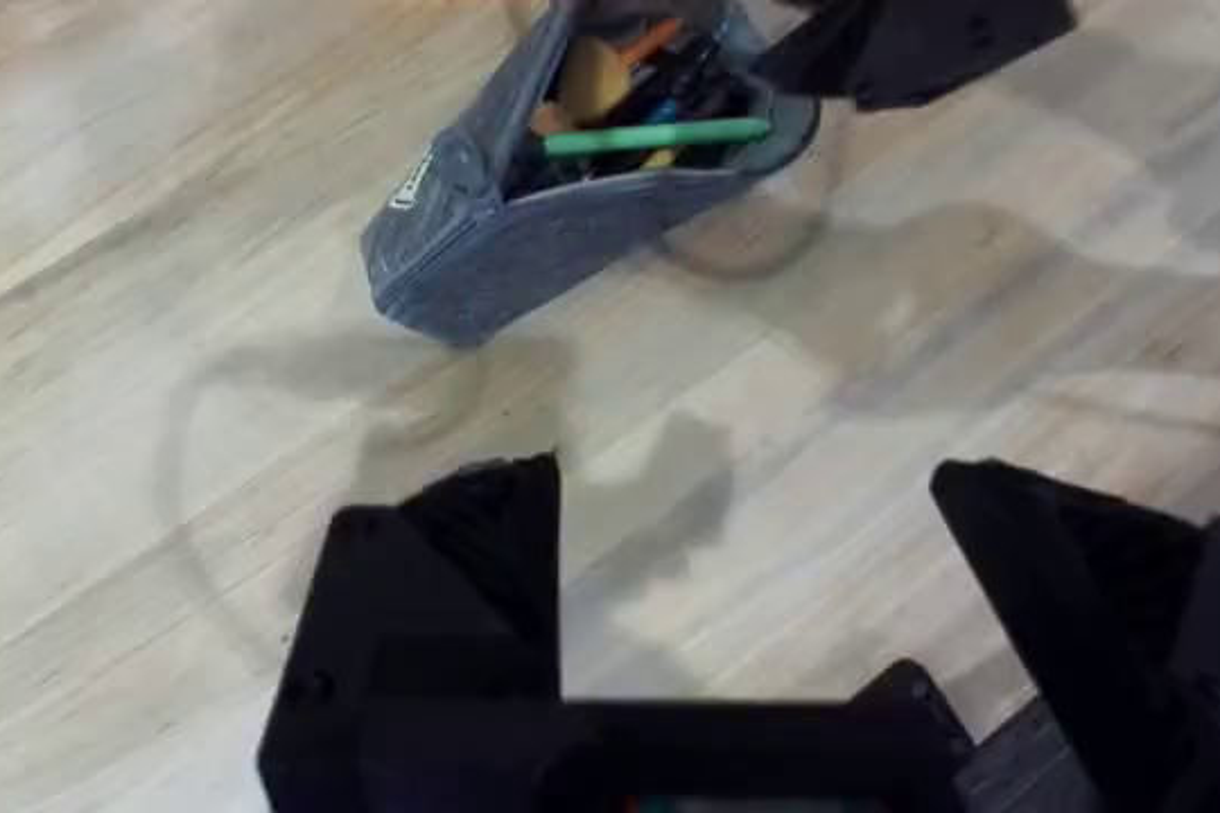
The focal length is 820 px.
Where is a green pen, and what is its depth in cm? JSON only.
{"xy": [719, 132], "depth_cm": 39.6}
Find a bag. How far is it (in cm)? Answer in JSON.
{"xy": [480, 249], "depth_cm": 35.0}
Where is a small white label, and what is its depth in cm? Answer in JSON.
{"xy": [403, 199], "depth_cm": 37.9}
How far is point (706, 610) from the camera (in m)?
0.448
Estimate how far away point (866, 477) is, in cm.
46.4
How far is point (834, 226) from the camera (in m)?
0.460
